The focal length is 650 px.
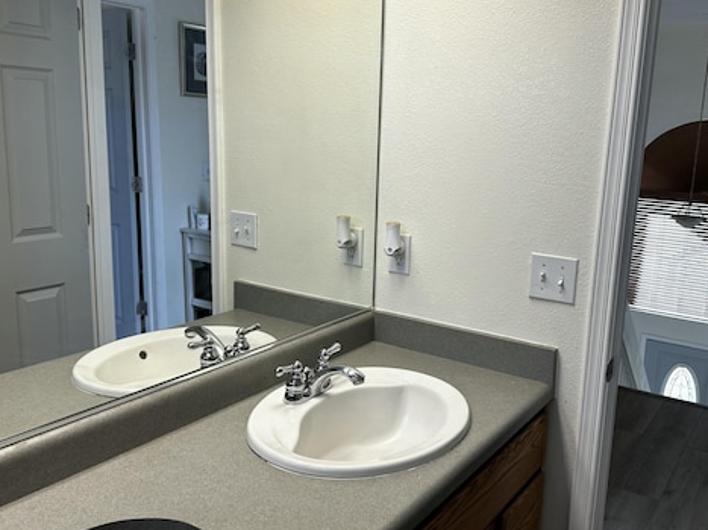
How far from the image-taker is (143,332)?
1394 mm

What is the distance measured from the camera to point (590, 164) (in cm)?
154

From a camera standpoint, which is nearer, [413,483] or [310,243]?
[413,483]

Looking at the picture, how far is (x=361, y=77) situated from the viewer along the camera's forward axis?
188 cm

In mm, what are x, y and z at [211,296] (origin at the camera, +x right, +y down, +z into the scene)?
(-342, 75, 1591)

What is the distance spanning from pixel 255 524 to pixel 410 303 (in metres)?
0.97

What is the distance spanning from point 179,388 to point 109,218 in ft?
1.24

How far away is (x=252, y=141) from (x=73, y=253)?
0.63m

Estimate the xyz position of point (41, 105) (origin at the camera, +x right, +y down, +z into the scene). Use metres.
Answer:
(-0.53, -0.27, 1.13)

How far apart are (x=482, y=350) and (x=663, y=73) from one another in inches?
203

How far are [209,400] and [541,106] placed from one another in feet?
3.44

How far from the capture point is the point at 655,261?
6316 millimetres

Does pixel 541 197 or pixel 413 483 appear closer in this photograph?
pixel 413 483

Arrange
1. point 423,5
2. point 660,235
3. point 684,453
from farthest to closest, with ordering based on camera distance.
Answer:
1. point 660,235
2. point 684,453
3. point 423,5

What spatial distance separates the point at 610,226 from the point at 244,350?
0.93 meters

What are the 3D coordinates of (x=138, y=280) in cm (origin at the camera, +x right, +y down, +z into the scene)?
(-44, 3, 137)

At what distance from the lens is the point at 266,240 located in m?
1.80

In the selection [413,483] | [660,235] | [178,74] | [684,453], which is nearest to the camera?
[413,483]

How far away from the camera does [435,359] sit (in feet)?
6.00

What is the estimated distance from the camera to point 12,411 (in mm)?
1139

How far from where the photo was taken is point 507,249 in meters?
1.70

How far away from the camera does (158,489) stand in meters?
1.14
